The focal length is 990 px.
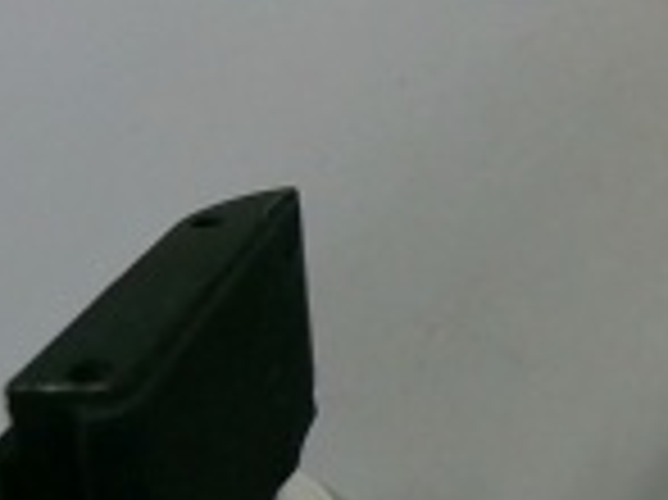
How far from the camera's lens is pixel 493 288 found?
18.9 cm

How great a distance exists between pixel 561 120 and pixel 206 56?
0.089 m

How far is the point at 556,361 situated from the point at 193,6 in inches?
5.31

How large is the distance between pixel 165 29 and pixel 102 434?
0.647 ft

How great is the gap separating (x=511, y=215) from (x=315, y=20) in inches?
3.03

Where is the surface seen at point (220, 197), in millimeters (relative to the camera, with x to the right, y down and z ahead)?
(-23, -11, 220)

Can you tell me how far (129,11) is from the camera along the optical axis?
26.2cm

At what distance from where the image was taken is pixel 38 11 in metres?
0.271

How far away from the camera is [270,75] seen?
23.5 centimetres

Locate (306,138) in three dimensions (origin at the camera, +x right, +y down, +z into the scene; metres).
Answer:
(-0.005, -0.024, 0.222)

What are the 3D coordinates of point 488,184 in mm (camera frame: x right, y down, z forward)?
(32, -13, 201)

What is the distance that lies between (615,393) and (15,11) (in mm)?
186

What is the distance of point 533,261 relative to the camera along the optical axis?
0.189m

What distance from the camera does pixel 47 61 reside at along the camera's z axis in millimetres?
259

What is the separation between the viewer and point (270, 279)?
0.302ft

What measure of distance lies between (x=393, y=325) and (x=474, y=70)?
2.52 inches

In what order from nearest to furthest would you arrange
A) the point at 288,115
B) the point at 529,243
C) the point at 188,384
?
1. the point at 188,384
2. the point at 529,243
3. the point at 288,115

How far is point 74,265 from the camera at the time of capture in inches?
8.73

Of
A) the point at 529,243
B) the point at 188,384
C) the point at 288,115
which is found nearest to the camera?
the point at 188,384

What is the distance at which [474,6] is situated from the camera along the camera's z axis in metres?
0.229

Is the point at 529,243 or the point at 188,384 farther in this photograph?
the point at 529,243

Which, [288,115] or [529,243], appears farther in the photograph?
[288,115]
